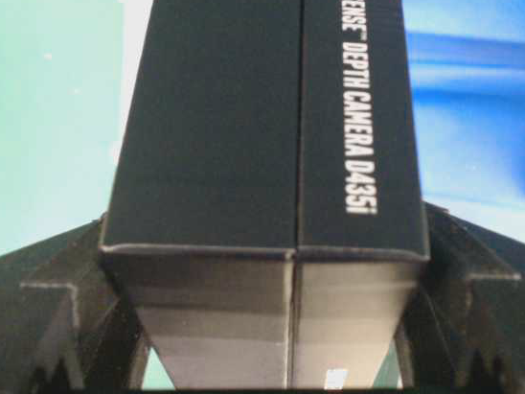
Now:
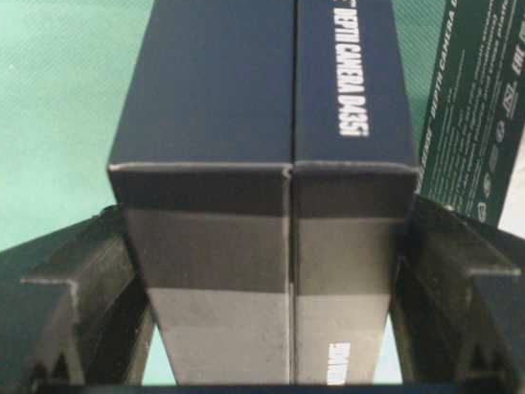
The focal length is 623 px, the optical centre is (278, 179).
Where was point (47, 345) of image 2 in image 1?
on the gripper
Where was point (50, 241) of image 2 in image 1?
on the gripper
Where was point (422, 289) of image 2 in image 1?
on the gripper
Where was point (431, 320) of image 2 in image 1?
on the gripper
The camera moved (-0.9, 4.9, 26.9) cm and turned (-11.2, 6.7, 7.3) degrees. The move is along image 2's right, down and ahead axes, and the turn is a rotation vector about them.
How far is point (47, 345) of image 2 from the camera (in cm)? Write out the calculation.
Match in image 1: it moves with the camera, so can't triangulate
Estimated depth ≈ 8.4 cm
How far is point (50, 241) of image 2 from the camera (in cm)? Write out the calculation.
Match in image 1: it moves with the camera, so can't triangulate
Estimated depth ≈ 11.1 cm
